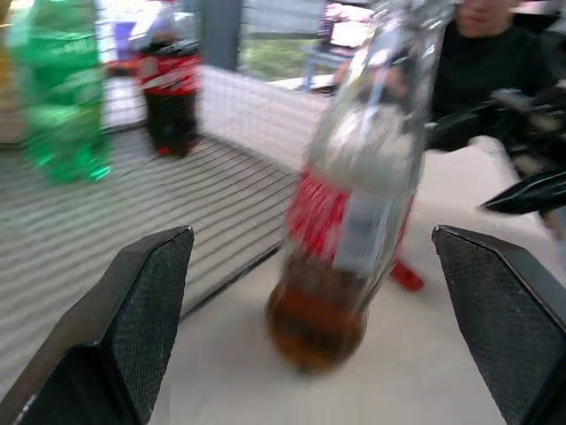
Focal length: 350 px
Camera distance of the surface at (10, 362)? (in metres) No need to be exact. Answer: 0.15 m
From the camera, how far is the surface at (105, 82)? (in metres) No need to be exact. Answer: 0.28 m
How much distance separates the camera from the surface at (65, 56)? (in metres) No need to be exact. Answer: 0.24 m
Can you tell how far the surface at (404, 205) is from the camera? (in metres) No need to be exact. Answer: 0.14 m
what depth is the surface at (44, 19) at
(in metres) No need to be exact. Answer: 0.23 m
